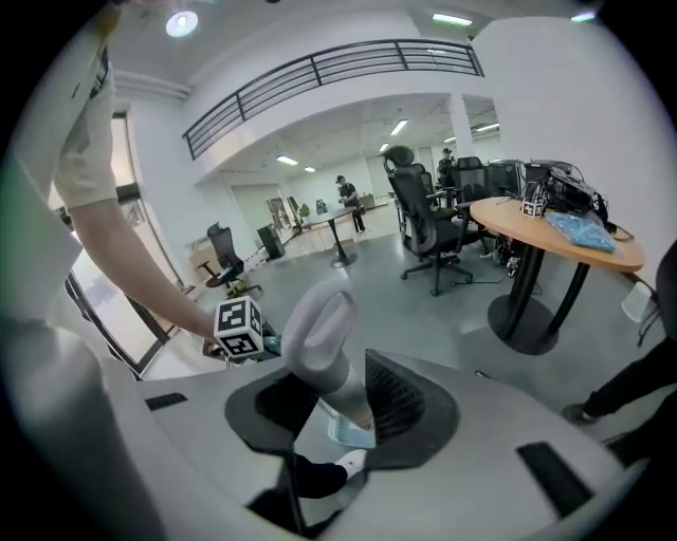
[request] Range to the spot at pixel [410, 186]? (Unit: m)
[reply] Around 1.006 m
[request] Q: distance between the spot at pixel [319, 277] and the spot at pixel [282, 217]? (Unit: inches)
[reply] Around 193.9 in
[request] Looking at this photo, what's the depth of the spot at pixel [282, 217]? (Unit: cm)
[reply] Around 610.9 cm
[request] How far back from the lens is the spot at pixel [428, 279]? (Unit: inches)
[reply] Around 61.1 in
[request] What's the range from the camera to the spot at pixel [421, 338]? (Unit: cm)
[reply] Around 102.6 cm
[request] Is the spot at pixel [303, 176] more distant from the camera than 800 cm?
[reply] No
